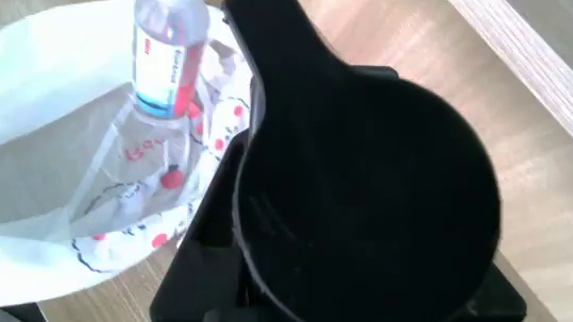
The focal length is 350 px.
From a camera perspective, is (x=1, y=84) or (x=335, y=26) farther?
(x=335, y=26)

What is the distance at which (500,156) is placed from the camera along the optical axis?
1.227 ft

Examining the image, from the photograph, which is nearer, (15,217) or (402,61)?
(15,217)

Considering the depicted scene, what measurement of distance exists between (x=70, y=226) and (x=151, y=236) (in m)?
0.08

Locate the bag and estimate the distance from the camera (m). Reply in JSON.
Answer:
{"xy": [15, 170], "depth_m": 0.310}

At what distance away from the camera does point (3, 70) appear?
0.30 metres

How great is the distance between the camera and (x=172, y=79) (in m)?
0.30

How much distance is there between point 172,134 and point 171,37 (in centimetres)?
12.3

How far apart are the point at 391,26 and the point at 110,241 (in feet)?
1.22

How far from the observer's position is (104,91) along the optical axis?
0.37 m

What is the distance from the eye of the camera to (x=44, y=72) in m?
0.32

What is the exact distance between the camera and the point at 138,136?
0.36 m

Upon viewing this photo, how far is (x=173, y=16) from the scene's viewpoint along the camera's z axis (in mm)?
255

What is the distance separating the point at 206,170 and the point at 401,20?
10.88 inches

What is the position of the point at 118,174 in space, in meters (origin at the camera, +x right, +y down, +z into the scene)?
(-0.168, 0.014, 0.341)

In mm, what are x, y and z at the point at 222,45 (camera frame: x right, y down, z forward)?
(-72, -131, 387)

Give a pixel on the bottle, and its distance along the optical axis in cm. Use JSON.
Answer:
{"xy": [166, 48], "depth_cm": 26.7}

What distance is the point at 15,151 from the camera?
12.42 inches
